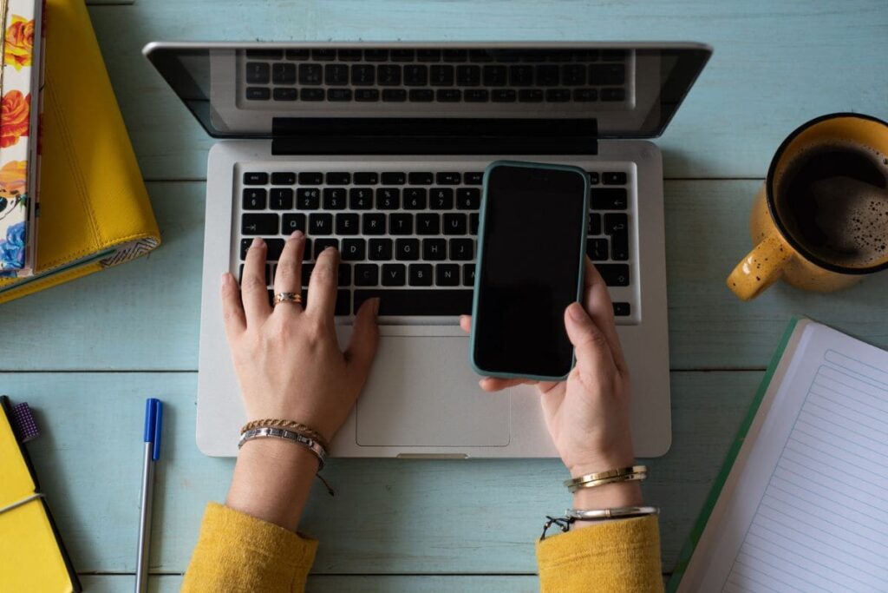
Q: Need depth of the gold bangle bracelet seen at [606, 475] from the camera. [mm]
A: 671 millimeters
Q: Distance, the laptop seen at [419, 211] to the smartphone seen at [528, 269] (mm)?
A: 98 millimeters
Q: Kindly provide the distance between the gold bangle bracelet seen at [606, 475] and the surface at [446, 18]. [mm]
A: 367 millimeters
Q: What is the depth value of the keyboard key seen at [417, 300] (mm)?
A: 719 millimeters
